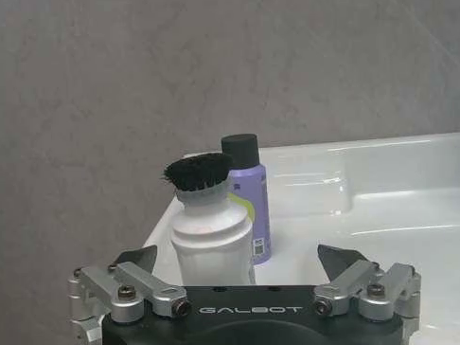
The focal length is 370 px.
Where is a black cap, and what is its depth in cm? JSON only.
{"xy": [239, 146], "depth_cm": 32.4}
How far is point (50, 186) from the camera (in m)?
0.564
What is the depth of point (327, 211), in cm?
43.9
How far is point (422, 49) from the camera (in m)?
0.456
